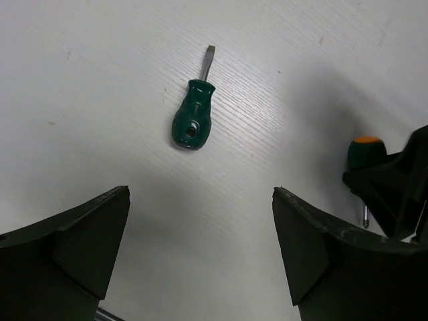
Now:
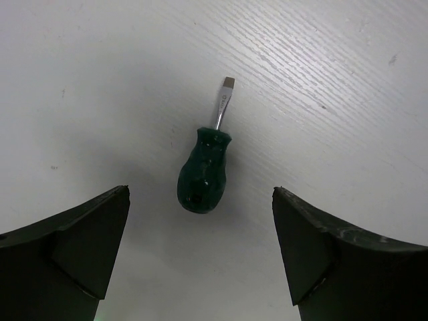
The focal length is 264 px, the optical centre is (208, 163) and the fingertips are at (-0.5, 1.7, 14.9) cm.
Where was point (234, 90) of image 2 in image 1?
[215, 56]
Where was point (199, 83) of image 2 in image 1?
[187, 50]
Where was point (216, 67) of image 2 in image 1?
[200, 39]
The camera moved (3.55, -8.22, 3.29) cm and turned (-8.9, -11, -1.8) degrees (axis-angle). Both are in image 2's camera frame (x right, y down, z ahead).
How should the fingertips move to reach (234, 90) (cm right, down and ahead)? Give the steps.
Same point in image 1: (215, 56)
Lens distortion: small
With the camera's turn undone = (215, 56) rotated by (8.9, 11, 1.8) degrees = (274, 2)
Disparity in y = 2 − 90 = -88 px
Pixels from centre = 2 − 163 = -161 px
Depth = (focal length × move down − pixels from centre × move ahead) / disparity = (264 × (-8.22) − (-161) × 3.29) / (-88) = (-2170.08 − (-529.69)) / (-88) = -1640.39 / (-88) = 18.6 cm
Right of the camera = (x − centre x) × depth / focal length = (234 − 208) × 18.6 / 264 = 1.8 cm
Down from the camera = (y − centre y) × depth / focal length = (90 − 163) × 18.6 / 264 = -5.1 cm
From the fingertips = (right, down, depth) − fingertips = (1.8, -5.1, 18.6) − (-0.5, 1.7, 14.9) = (2.3, -6.8, 3.7) cm
Is that point where the fingertips would close? no
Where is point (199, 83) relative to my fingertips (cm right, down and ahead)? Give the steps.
Same point in image 1: (187, 50)
Lens distortion: small
With the camera's turn undone = (187, 50) rotated by (8.9, 11, 1.8) degrees = (243, -3)
Disparity in y = -3 − 83 = -86 px
Pixels from centre = -3 − 163 = -166 px
Depth = (focal length × move down − pixels from centre × move ahead) / disparity = (264 × (-8.22) − (-166) × 3.29) / (-86) = (-2170.08 − (-546.14)) / (-86) = -1623.94 / (-86) = 18.9 cm
Right of the camera = (x − centre x) × depth / focal length = (199 − 208) × 18.9 / 264 = -0.6 cm
Down from the camera = (y − centre y) × depth / focal length = (83 − 163) × 18.9 / 264 = -5.7 cm
From the fingertips = (right, down, depth) − fingertips = (-0.6, -5.7, 18.9) − (-0.5, 1.7, 14.9) = (-0.1, -7.4, 4.0) cm
Is that point where the fingertips would close? no
